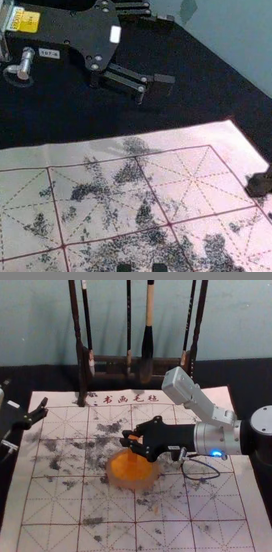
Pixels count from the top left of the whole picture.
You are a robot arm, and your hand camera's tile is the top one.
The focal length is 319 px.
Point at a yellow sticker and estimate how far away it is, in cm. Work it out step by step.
Position in the image: (25, 20)
Opposite edges: (12, 18), (38, 24)
Size in the image = sqrt((38 - 12)^2 + (24 - 18)^2) = 27 px
Real size ≈ 2.3 cm
Depth = focal length * real size / size in the image = 319 * 2.3 / 27 = 27.2 cm
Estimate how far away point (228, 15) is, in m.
0.551
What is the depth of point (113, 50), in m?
0.266
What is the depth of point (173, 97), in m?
0.465
